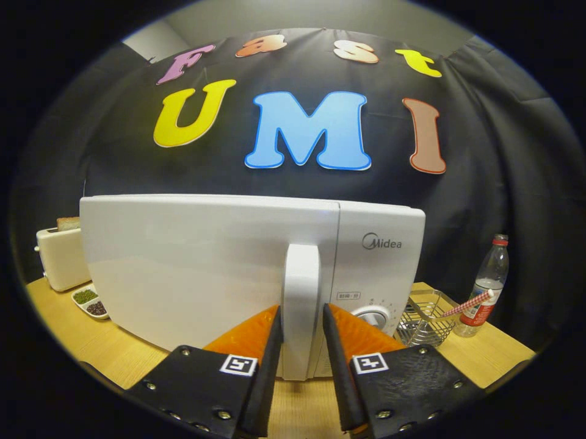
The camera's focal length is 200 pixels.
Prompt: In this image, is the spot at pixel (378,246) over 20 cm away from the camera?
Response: No.

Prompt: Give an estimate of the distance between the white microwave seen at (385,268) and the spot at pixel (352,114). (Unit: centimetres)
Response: 51.9 cm.

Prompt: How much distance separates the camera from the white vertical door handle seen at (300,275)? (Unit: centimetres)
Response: 11.0 cm.

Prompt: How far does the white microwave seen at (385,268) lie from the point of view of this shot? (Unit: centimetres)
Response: 13.0 cm.

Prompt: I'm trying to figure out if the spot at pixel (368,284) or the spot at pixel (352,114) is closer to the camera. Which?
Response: The spot at pixel (368,284).

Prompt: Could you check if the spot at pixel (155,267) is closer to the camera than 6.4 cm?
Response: No.

